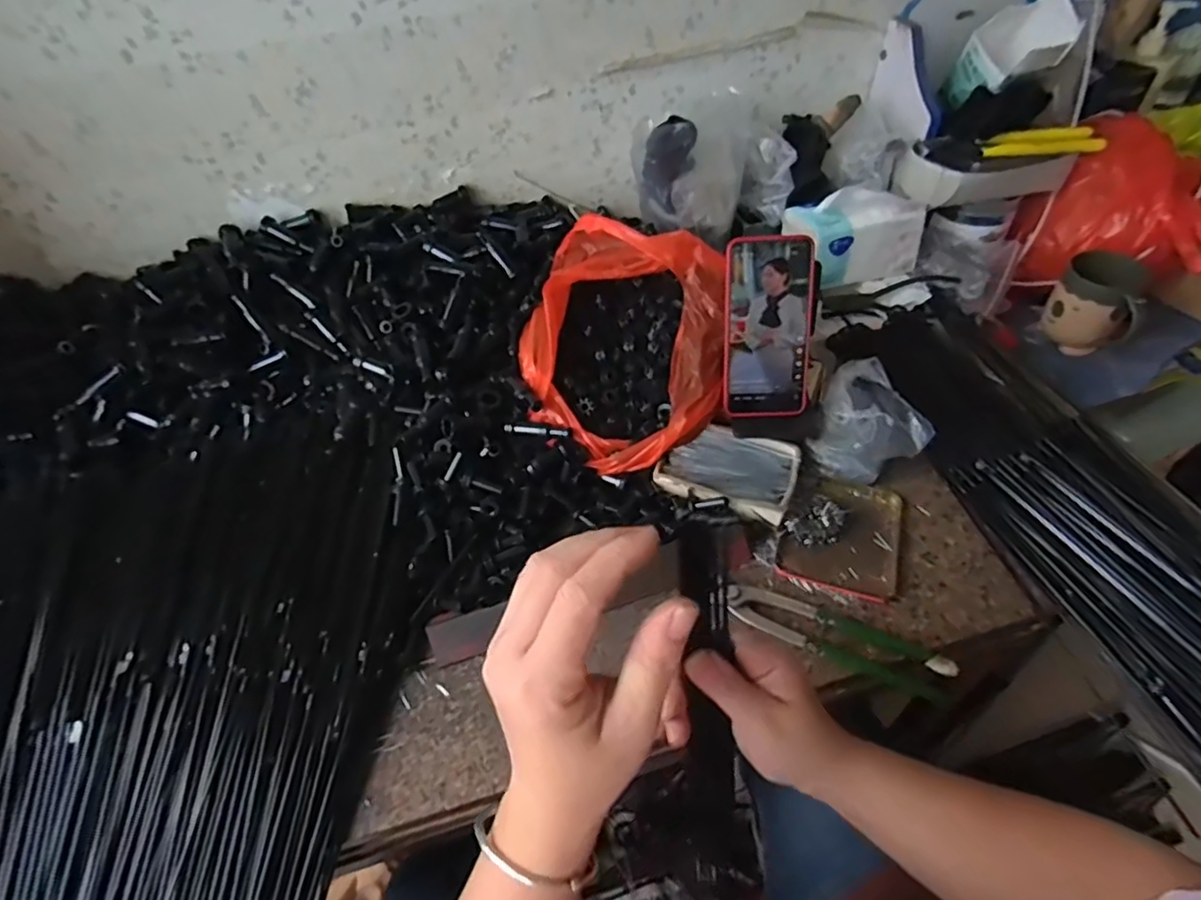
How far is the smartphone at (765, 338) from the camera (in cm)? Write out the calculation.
Edges: (772, 235), (770, 417)
Actual span across the view ≈ 16.9 cm
Apparent span = √((772 − 770)² + (417 − 235)²) = 182 px
Focal length ≈ 600 px
Distance from the camera = focal length × actual span / apparent span = 600 × 16.9 / 182 = 55.7 cm
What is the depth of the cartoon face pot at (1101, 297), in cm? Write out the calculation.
Edges: (1119, 253), (1067, 355)
Actual span across the view ≈ 14.3 cm
Apparent span = √((1119 − 1067)² + (355 − 253)²) = 114 px
Distance from the camera = focal length × actual span / apparent span = 600 × 14.3 / 114 = 75.3 cm
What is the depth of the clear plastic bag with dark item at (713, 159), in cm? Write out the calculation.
Edges: (630, 157), (796, 157)
Actual span across the view ≈ 20.6 cm
Apparent span = 796 − 630 = 166 px
Distance from the camera = focal length × actual span / apparent span = 600 × 20.6 / 166 = 74.5 cm
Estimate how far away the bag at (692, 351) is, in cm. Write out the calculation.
Edges: (614, 219), (614, 475)
Actual span across the view ≈ 25.6 cm
Apparent span = 475 − 219 = 256 px
Distance from the camera = focal length × actual span / apparent span = 600 × 25.6 / 256 = 60.0 cm
